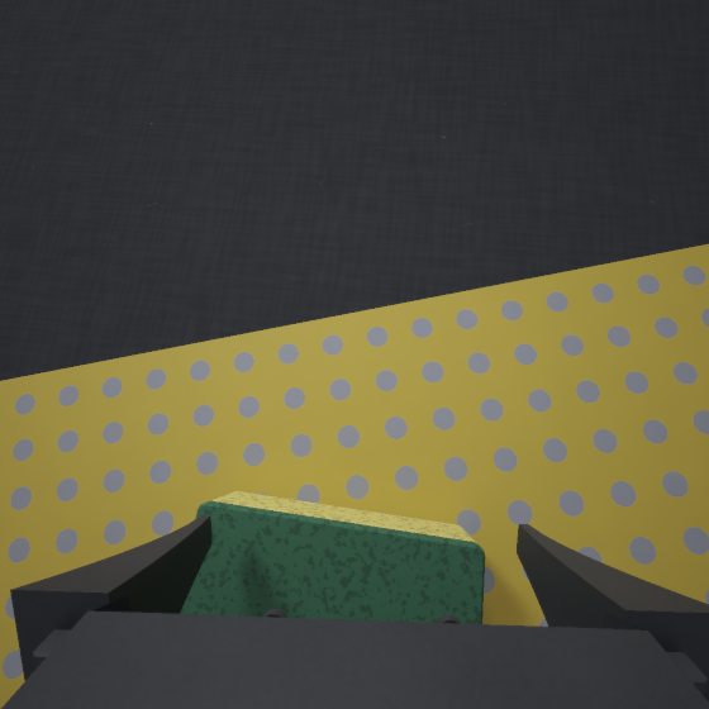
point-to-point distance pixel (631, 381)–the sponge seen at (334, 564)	167 mm
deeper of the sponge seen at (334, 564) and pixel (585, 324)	pixel (585, 324)
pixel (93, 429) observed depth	190 mm
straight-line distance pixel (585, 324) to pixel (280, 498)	180 mm
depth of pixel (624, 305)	188 mm
